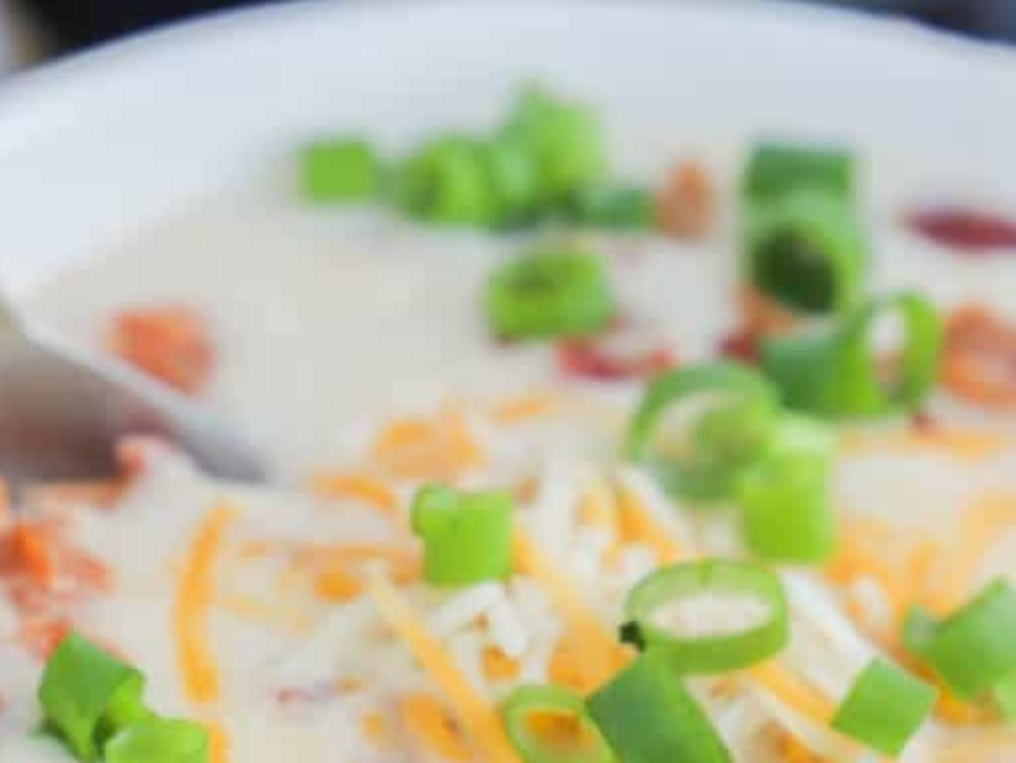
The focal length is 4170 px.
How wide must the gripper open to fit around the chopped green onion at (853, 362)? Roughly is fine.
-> 1 centimeter.
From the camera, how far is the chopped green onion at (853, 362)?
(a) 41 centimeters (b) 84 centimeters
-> a
